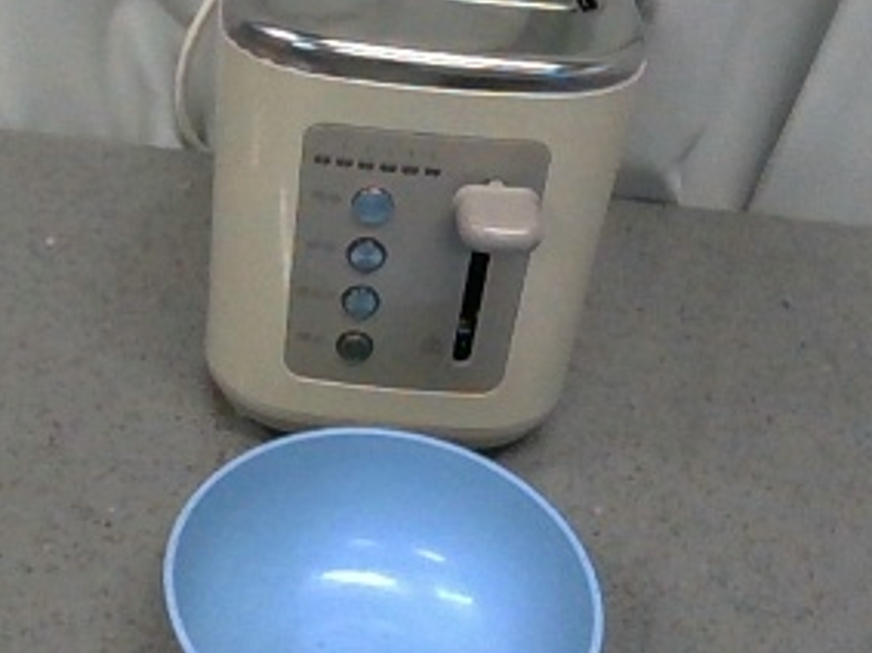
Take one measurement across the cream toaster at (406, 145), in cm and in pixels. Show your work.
Actual size: about 14.2 cm
Edges: (215, 127), (617, 165)
Apparent size = sqrt((617 - 215)^2 + (165 - 127)^2) = 404 px
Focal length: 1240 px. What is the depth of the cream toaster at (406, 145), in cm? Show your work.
Distance = focal length * actual size / apparent size = 1240 * 14.2 / 404 = 43.6 cm
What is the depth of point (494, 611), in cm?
41.7
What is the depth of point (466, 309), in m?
0.45
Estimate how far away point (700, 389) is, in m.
0.56
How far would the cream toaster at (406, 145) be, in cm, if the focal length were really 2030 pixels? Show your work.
Distance = focal length * actual size / apparent size = 2030 * 14.2 / 404 = 71.4 cm
